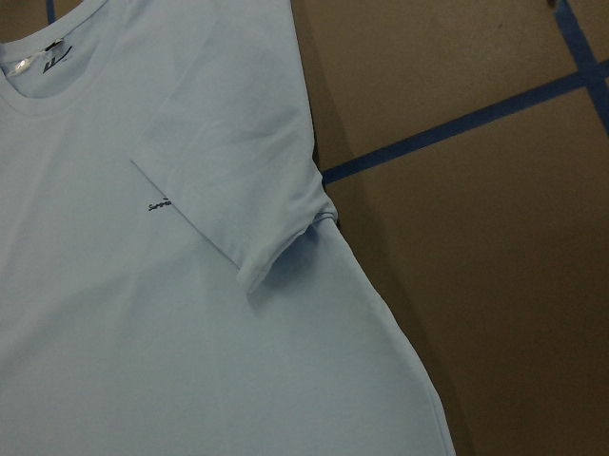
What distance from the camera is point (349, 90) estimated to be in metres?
0.307

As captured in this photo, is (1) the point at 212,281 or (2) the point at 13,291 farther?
(2) the point at 13,291

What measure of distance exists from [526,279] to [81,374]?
34.1 cm

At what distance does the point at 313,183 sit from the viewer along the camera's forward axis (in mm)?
293

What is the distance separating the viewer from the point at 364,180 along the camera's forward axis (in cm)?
29.4

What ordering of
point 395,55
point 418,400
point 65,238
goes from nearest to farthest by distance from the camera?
point 418,400, point 395,55, point 65,238

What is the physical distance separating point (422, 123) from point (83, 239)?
0.294 m

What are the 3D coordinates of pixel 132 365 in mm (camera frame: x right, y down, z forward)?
(-135, 108, 342)

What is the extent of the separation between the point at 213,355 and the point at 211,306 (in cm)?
3.5

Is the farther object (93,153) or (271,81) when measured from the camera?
(93,153)

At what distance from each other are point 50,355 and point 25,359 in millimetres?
32

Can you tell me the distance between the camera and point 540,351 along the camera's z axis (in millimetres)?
243

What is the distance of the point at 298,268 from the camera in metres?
0.301

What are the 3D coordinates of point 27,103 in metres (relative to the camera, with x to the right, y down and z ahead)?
(-0.275, -0.122, 0.433)

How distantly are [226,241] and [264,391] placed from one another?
0.109 m

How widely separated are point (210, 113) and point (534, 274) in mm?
255

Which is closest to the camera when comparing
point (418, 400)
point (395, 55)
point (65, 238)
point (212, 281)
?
point (418, 400)

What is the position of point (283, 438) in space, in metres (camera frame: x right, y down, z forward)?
(-0.015, 0.139, 0.289)

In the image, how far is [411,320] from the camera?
27.1 cm

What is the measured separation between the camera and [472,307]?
259mm

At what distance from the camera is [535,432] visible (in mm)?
238

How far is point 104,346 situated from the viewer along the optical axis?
13.99 inches
